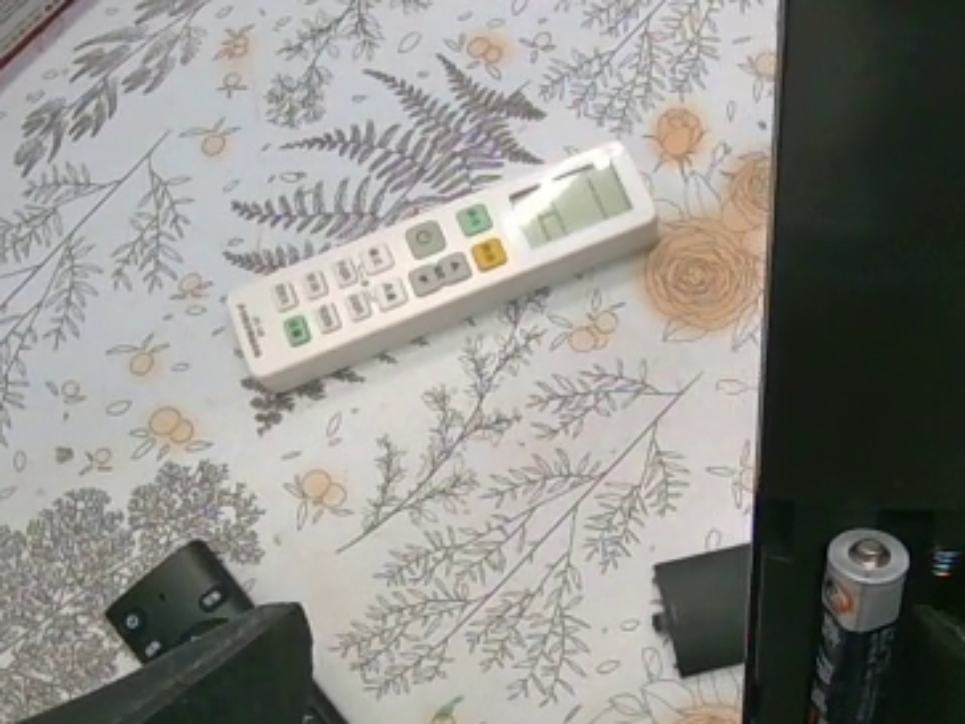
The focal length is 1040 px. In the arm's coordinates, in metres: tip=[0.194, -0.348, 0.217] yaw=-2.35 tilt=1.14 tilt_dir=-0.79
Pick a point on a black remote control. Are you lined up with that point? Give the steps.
Black remote control: pixel (929, 261)
Going straight down, the gripper lands at: (599, 717)
Offset right in the image ≈ 0.036 m
Offset up in the image ≈ 0.037 m
Image right, in the arm's axes = (cos(yaw), sin(yaw)) = (cos(-2.35), sin(-2.35)) = (-0.703, -0.711)
Image up, in the arm's axes = (-sin(yaw), cos(yaw)) = (0.711, -0.703)
Move = offset right × image right + offset up × image up = 0.036 × (-0.703, -0.711) + 0.037 × (0.711, -0.703) = (0.001, -0.052) m
Target = tip + move = (0.194, -0.348) + (0.001, -0.052) = (0.195, -0.400) m
Length of the move = √(0.001² + (-0.052)²) = 0.052 m
Lined up (within 0.02 m)? 0.052 ≥ 0.02, so no
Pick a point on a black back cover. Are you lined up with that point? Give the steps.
Black back cover: pixel (703, 613)
Going straight down, the gripper lands at: (599, 717)
Offset right in the image ≈ 0.033 m
Offset up in the image ≈ 0.033 m
Image right, in the arm's axes = (cos(yaw), sin(yaw)) = (cos(-2.35), sin(-2.35)) = (-0.703, -0.711)
Image up, in the arm's axes = (-sin(yaw), cos(yaw)) = (0.711, -0.703)
Move = offset right × image right + offset up × image up = 0.033 × (-0.703, -0.711) + 0.033 × (0.711, -0.703) = (0.000, -0.047) m
Target = tip + move = (0.194, -0.348) + (0.000, -0.047) = (0.194, -0.395) m
Length of the move = √(0.000² + (-0.047)²) = 0.047 m
Lined up (within 0.02 m)? 0.047 ≥ 0.02, so no
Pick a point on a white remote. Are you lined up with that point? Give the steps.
White remote: pixel (446, 261)
Going straight down, the gripper lands at: (599, 717)
Offset right in the image ≈ -0.053 m
Offset up in the image ≈ 0.149 m
Image right, in the arm's axes = (cos(yaw), sin(yaw)) = (cos(-2.35), sin(-2.35)) = (-0.703, -0.711)
Image up, in the arm's axes = (-sin(yaw), cos(yaw)) = (0.711, -0.703)
Move = offset right × image right + offset up × image up = -0.053 × (-0.703, -0.711) + 0.149 × (0.711, -0.703) = (0.143, -0.067) m
Target = tip + move = (0.194, -0.348) + (0.143, -0.067) = (0.337, -0.415) m
Length of the move = √(0.143² + (-0.067)²) = 0.158 m
Lined up (within 0.02 m)? 0.158 ≥ 0.02, so no
